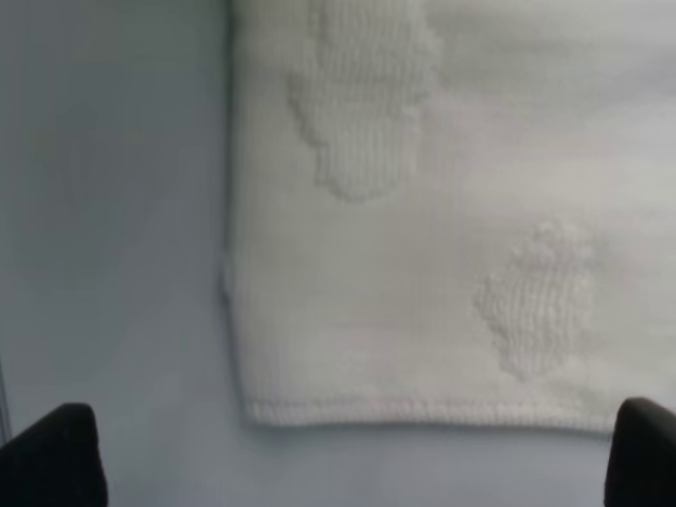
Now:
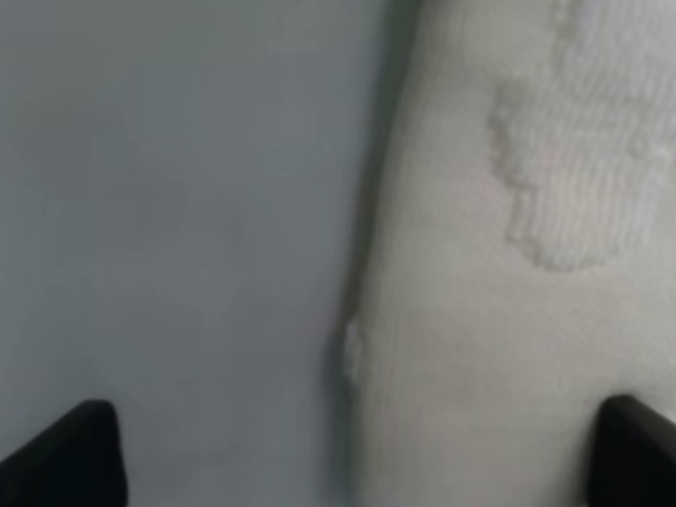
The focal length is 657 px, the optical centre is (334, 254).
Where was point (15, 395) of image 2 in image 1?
[20, 321]
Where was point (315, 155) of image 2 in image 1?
[193, 136]
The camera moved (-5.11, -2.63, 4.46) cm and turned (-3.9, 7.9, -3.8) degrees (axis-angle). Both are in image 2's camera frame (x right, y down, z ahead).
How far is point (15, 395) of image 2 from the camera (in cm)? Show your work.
In image 1: (20, 321)
Lens distortion: small
Corrected for the turn = (20, 321) rotated by (3.9, -7.9, 3.8) degrees = (-101, 254)
Shift in y = 254 − 395 = -141 px
Pixels from centre = 254 − 254 = 0 px
Depth = (focal length × move down − pixels from centre × move ahead) ÷ shift = (657 × (-2.63) − 0 × 4.46) ÷ (-141) = (-1727.91 − 0) ÷ (-141) = -1727.91 ÷ (-141) = 12.3 cm
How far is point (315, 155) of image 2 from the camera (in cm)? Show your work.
In image 1: (193, 136)
Lens distortion: small
Corrected for the turn = (193, 136) rotated by (3.9, -7.9, 3.8) degrees = (102, 71)
Shift in x = 102 − 315 = -213 px
Pixels from centre = 102 − 334 = -232 px
Depth = (focal length × move right − pixels from centre × move ahead) ÷ shift = (657 × (-5.11) − (-232) × 4.46) ÷ (-213) = (-3357.27 − (-1034.72)) ÷ (-213) = -2322.55 ÷ (-213) = 10.9 cm
